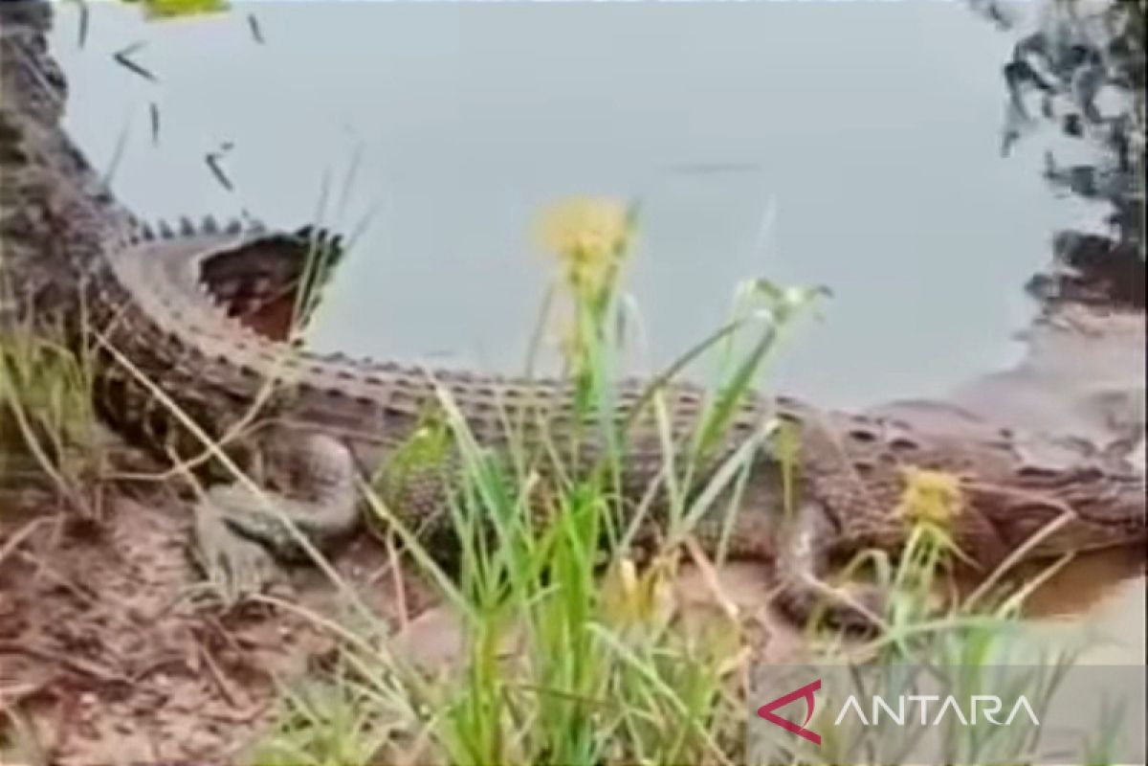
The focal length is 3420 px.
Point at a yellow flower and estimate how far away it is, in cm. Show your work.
Pixel: (586, 237)
Opposite edges: (563, 201), (610, 278)
Apparent size = √((610 − 563)² + (278 − 201)²) = 90 px
Physical size ≈ 9.0 cm
Depth = focal length × physical size / apparent size = 3420 × 9.0 / 90 = 342.0 cm
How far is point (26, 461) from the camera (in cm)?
364.9
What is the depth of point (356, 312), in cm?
353.9
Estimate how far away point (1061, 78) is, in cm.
341.1
